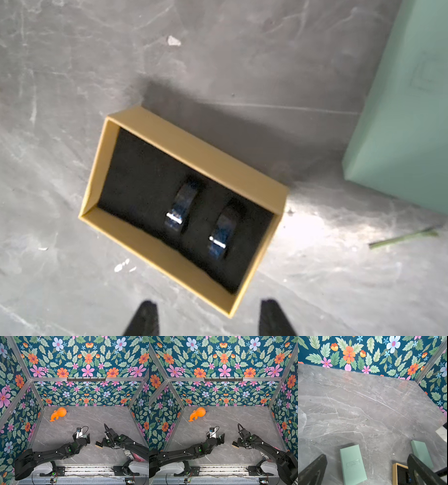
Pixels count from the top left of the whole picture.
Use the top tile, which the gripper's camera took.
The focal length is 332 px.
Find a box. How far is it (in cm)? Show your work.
Location: (210, 156)
Opposite edges: (145, 261), (210, 144)
Apparent span = √((210 − 145)² + (261 − 144)²) = 134 px
Real span ≈ 5.5 cm
Distance = focal length × real span / apparent span = 332 × 5.5 / 134 = 13.6 cm
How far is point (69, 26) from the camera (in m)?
0.159
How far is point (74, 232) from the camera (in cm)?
18.4
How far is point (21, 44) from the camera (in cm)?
17.1
